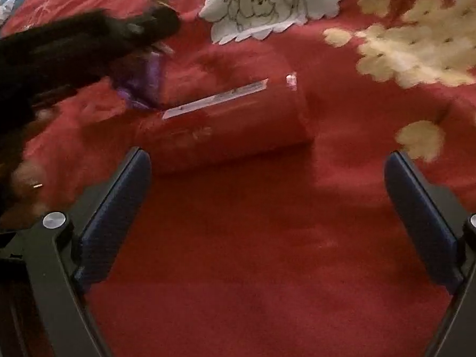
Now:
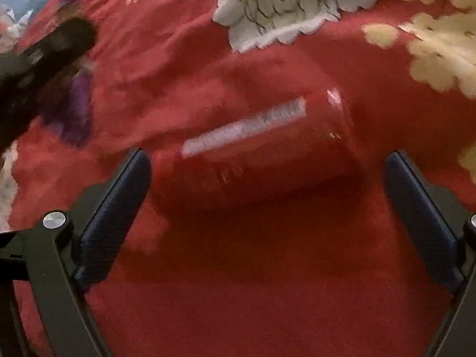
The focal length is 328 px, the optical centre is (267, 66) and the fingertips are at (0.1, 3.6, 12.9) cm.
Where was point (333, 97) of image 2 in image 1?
[290, 79]
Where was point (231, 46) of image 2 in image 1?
[212, 38]
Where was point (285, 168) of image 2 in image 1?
[246, 134]
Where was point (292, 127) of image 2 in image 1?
[255, 100]
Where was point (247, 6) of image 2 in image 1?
[230, 6]
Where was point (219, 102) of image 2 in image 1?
[198, 82]
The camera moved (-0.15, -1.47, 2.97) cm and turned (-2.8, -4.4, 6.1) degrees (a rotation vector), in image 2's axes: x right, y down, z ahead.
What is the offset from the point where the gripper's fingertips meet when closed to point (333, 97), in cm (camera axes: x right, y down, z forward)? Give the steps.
Match in image 1: (290, 79)
Lens distortion: small
Without the rotation = (290, 79) rotated by (2.8, 4.4, -6.1) degrees = (316, 59)
Parallax in y = 59 - 97 = -38 px
Pixels from centre = 59 - 66 = -7 px
Depth = (focal length * move down - pixels from centre * move ahead) / parallax = (328 * (-1.47) - (-7) * 2.97) / (-38) = (-482.16 - (-20.79)) / (-38) = -461.37 / (-38) = 12.1 cm
Right of the camera = (x - centre x) * depth / focal length = (333 - 267) * 12.1 / 328 = 2.4 cm
Down from the camera = (y - centre y) * depth / focal length = (97 - 66) * 12.1 / 328 = 1.1 cm
From the fingertips = (right, down, depth) - fingertips = (2.4, 1.1, 12.1) - (0.1, 3.6, 12.9) = (2.3, -2.5, -0.8) cm
Would closing now pinch that exact spot? no
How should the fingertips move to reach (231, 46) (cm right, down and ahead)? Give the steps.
Match in image 1: (212, 38)
Lens distortion: small
Without the rotation = (212, 38) rotated by (2.8, 4.4, -6.1) degrees = (234, 27)
Parallax in y = 27 - 46 = -19 px
Pixels from centre = 27 - 66 = -39 px
Depth = (focal length * move down - pixels from centre * move ahead) / parallax = (328 * (-1.47) - (-39) * 2.97) / (-19) = (-482.16 - (-115.83)) / (-19) = -366.33 / (-19) = 19.3 cm
Right of the camera = (x - centre x) * depth / focal length = (231 - 267) * 19.3 / 328 = -2.1 cm
Down from the camera = (y - centre y) * depth / focal length = (46 - 66) * 19.3 / 328 = -1.2 cm
From the fingertips = (right, down, depth) - fingertips = (-2.1, -1.2, 19.3) - (0.1, 3.6, 12.9) = (-2.2, -4.8, 6.4) cm
Would closing now pinch that exact spot? no
